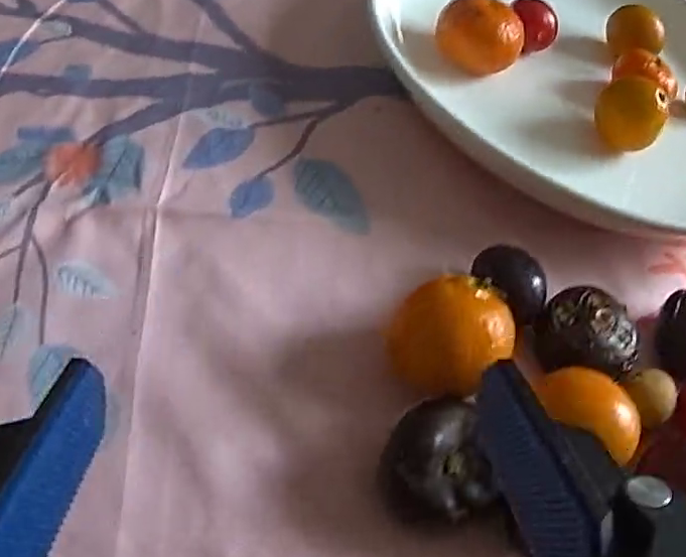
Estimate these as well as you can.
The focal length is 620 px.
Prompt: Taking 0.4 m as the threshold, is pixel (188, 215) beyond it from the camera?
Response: No

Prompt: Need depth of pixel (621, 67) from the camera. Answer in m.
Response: 0.290 m

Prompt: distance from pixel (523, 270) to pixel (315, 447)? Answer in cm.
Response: 9.3 cm

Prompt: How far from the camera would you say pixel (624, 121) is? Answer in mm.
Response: 270 mm

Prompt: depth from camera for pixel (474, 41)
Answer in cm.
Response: 27.7 cm

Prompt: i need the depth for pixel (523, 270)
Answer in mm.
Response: 213 mm

